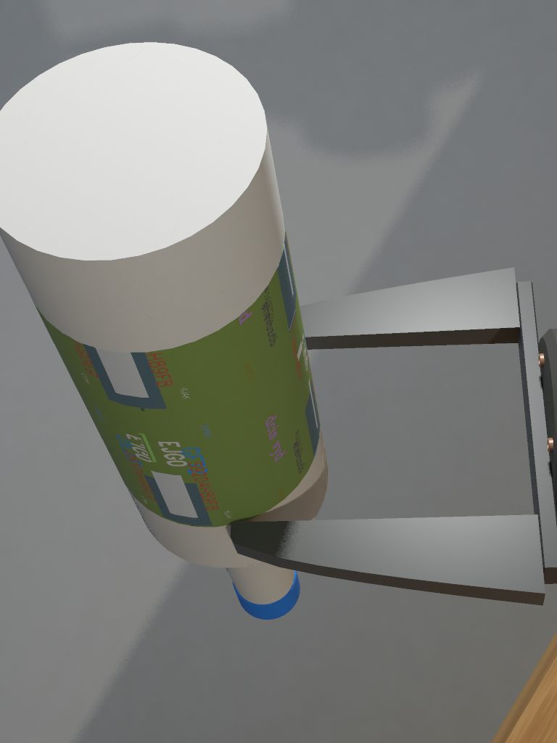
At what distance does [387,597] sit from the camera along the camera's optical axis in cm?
158.4

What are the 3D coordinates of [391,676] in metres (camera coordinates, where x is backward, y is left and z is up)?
(-1.578, -0.154, -0.417)

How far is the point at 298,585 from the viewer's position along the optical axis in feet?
1.775

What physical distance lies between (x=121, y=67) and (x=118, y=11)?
140.1 centimetres

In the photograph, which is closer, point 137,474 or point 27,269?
point 27,269

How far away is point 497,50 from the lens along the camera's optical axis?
5.339 ft

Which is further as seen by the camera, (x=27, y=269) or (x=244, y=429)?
(x=244, y=429)

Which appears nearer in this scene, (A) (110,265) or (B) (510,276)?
(A) (110,265)

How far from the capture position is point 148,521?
426mm

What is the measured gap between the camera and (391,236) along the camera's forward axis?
63.52 inches

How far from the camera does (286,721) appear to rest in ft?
5.170

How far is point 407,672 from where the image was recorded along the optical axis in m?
1.578

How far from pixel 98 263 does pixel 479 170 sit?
140.1cm

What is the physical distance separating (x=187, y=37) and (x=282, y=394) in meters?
1.366

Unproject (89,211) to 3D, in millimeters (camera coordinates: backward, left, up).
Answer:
(-287, 47, 40)

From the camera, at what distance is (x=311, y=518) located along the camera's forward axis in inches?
17.15
